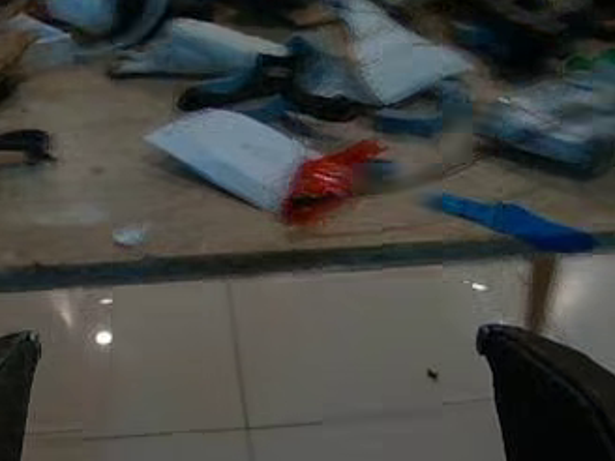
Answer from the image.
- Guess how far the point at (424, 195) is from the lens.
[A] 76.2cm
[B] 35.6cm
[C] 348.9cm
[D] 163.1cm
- B
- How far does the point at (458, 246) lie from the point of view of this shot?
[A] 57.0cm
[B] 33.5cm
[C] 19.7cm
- B
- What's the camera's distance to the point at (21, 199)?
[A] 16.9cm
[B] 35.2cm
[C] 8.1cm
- B
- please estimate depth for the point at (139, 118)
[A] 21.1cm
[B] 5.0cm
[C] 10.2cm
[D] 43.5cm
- D
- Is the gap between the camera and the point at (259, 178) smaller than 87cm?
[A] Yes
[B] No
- A
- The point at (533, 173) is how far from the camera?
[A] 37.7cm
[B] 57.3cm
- A
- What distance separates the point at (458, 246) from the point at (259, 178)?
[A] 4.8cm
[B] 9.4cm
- B
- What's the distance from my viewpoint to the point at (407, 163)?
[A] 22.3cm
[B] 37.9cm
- B
